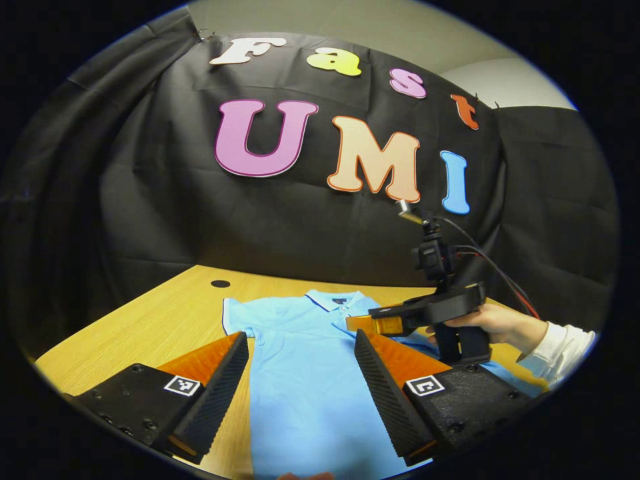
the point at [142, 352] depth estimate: 18 cm
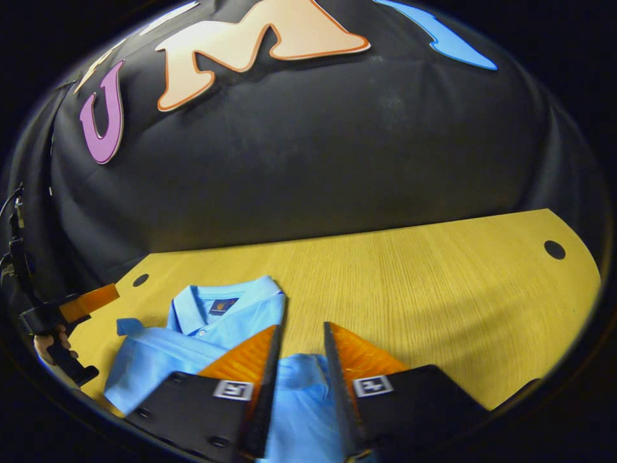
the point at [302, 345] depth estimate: 18 cm
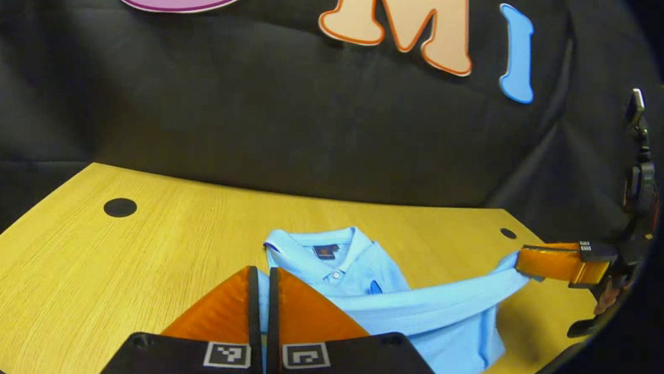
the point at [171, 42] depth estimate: 31 cm
